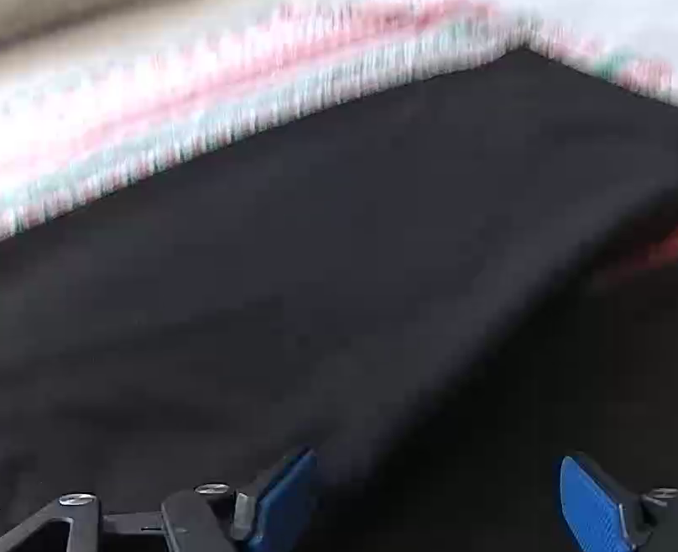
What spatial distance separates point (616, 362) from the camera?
185 millimetres

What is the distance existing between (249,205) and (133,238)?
0.053m

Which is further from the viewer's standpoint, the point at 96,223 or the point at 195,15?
the point at 195,15

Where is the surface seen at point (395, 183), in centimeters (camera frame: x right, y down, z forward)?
(2.5, -4.2, 28.4)

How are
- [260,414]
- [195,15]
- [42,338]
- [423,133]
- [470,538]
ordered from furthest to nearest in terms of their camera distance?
[195,15]
[423,133]
[42,338]
[260,414]
[470,538]

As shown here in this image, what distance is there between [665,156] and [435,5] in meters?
0.327

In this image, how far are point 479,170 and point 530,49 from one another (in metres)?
0.219

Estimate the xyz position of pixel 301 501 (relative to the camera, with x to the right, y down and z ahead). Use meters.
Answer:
(-0.009, 0.047, 0.128)

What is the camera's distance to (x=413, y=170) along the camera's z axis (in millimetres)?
294

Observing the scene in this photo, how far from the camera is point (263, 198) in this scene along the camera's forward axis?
28.0 cm

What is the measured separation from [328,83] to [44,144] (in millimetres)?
183

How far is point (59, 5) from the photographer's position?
0.602 meters

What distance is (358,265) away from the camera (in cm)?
23.6

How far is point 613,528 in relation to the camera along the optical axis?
0.315ft

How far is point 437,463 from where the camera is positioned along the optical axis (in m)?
0.160

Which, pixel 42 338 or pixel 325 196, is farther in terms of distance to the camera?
pixel 325 196

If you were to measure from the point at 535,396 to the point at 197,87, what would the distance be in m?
0.322

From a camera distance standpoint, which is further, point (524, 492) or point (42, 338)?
point (42, 338)

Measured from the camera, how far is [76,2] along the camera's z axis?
61.2cm

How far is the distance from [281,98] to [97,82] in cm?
16.8

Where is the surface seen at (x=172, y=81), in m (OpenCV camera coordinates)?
(-0.120, -0.137, 0.422)

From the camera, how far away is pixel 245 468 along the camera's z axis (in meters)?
0.162

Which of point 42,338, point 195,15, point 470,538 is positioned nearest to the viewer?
point 470,538
